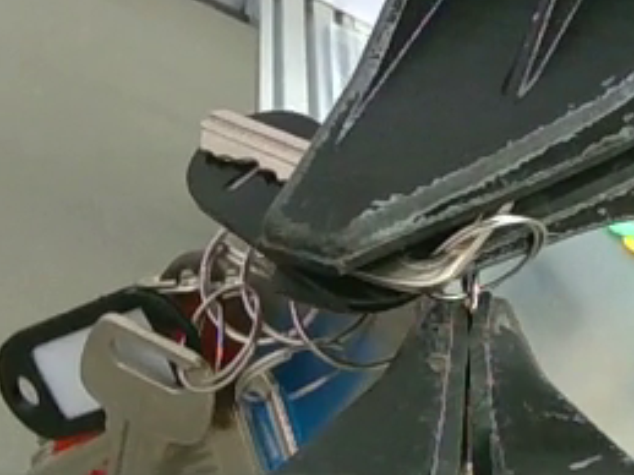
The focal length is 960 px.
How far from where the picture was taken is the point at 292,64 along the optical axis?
2.458 feet

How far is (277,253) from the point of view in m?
0.130

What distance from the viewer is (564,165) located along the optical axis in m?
0.123

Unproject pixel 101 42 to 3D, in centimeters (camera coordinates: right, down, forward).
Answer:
(-13.9, -12.8, 65.0)

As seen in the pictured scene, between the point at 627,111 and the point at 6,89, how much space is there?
1.689 ft

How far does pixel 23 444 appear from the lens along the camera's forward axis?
0.456m

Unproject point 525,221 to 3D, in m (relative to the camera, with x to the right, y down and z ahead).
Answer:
(0.028, -0.002, 0.127)

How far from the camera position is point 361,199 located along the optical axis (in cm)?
12.6

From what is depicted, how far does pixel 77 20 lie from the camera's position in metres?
0.652

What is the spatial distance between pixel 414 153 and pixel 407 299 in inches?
0.82

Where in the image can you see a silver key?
(150, 388)

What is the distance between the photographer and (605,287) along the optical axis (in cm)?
80.2

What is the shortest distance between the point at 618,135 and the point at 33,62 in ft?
1.759

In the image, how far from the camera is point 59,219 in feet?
1.793

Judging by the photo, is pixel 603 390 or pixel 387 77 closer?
pixel 387 77

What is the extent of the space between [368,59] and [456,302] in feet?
0.122

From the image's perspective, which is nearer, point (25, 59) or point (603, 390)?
point (25, 59)
